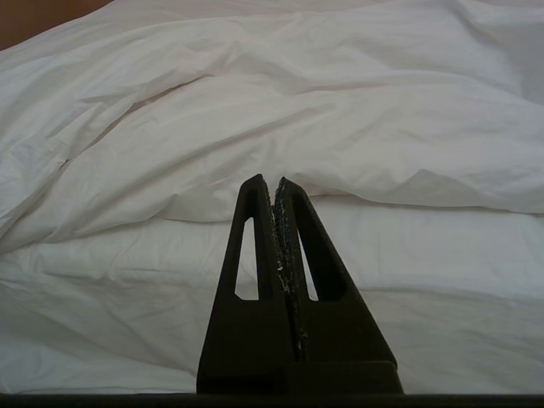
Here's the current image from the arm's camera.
(1) Please tell me the depth of the point at x=194, y=162 as seen from the camera.
A: 40 cm
B: 26 cm
Solution: A: 40 cm
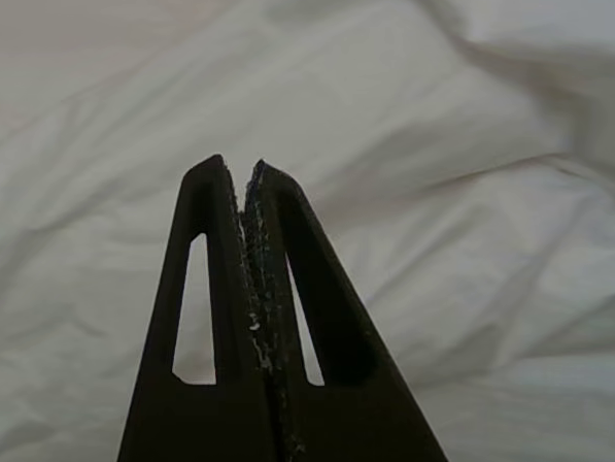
(2) Please tell me the depth of the point at x=431, y=303 as seen from the camera.
A: 54 cm
B: 33 cm
Solution: B: 33 cm
